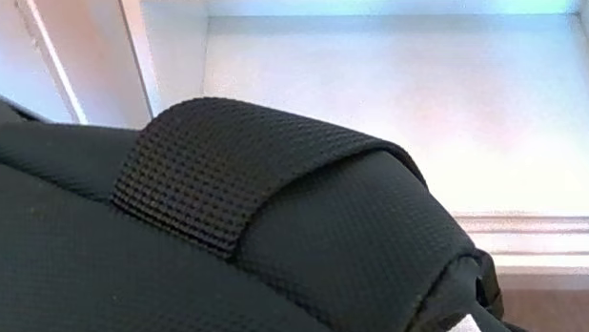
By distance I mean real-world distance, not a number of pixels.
I want to know how far the spot at pixel [574, 254] is from the spot at pixel [567, 93]. Answer: 34.9 centimeters
depth from camera for the spot at pixel [507, 8] Answer: 133.9 centimeters
What is the true 3D distance from the spot at pixel [58, 108] to the spot at pixel [442, 19]? Answer: 91.1 centimeters
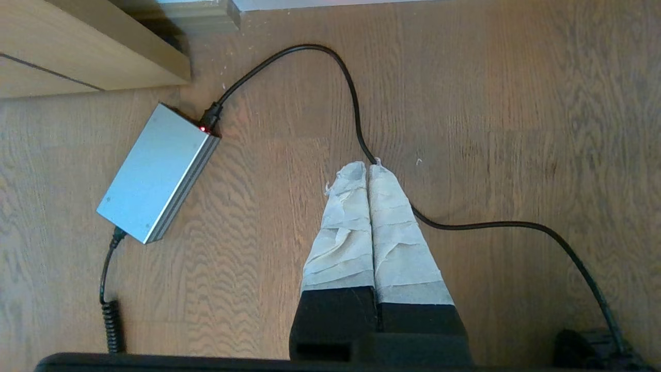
I want to know how far the spot at pixel [87, 244] is from the spot at pixel [91, 93]. Answer: 27.9 centimeters
depth from camera for the spot at pixel [164, 230] Answer: 58.9 centimeters
What is the true 3D distance from the spot at pixel [503, 169] to the spot at pixel [120, 215]? Answer: 64.3 centimeters
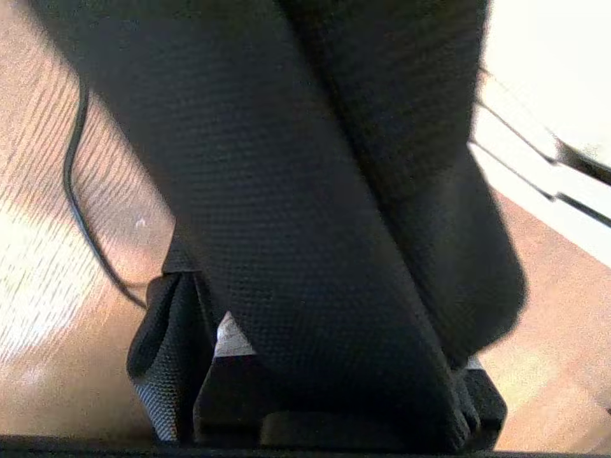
I want to know how far the spot at pixel [61, 272] is from the spot at pixel [98, 151]. Answer: 16.8 centimeters
depth from camera for the spot at pixel [61, 272] Answer: 50.3 centimeters
What is the true 3D distance from the spot at pixel [36, 109] to the spot at pixel [39, 203]? Answer: 10.6 centimeters
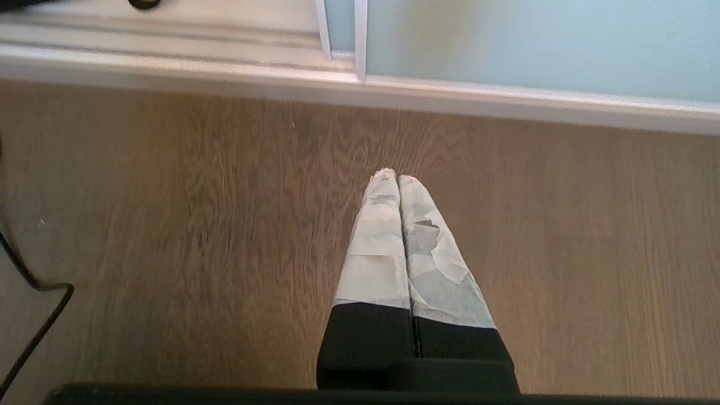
I want to know how far the spot at pixel [557, 37] is from the spot at pixel [112, 289]. Answer: 79.5 centimeters
depth from camera for the spot at pixel [241, 370] Answer: 59.4 centimeters
What is the true 3D distance from the spot at pixel [668, 327] to the spot at pixel [183, 92]? Answer: 97.4 centimeters
